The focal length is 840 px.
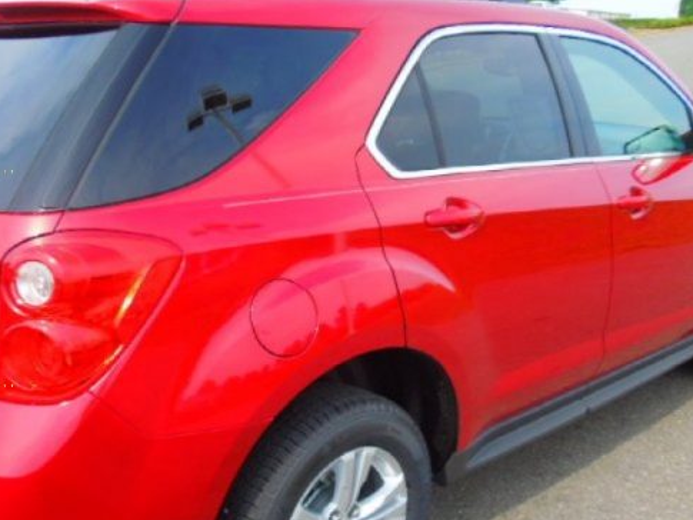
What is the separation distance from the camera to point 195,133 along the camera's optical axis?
2025mm

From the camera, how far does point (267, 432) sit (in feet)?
7.10

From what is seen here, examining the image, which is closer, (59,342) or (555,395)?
(59,342)

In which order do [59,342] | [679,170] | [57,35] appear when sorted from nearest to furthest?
1. [59,342]
2. [57,35]
3. [679,170]

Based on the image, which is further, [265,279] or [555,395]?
[555,395]

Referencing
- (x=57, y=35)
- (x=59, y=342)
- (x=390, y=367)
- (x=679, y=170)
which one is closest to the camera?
(x=59, y=342)

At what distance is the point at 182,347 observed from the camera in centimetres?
187

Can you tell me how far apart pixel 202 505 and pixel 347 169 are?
3.14 ft

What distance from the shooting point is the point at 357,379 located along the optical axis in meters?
2.62

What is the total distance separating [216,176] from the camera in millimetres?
2022

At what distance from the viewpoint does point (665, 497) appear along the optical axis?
331cm

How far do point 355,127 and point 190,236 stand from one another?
0.66m

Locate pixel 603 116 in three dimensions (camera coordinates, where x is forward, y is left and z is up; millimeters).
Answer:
(3311, -966, 538)

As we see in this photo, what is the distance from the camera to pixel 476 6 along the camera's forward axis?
2.89 meters

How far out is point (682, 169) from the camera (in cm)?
358

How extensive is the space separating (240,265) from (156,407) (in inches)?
15.2

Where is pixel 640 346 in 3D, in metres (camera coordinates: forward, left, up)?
(3.50, -1.19, -0.35)

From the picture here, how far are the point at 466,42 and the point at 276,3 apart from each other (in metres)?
0.74

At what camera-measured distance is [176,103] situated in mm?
2008

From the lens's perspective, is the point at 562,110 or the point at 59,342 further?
the point at 562,110

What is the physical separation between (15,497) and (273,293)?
29.4 inches

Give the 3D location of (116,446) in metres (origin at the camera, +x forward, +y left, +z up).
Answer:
(1.80, 0.51, -0.41)

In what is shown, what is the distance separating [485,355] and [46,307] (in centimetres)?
144
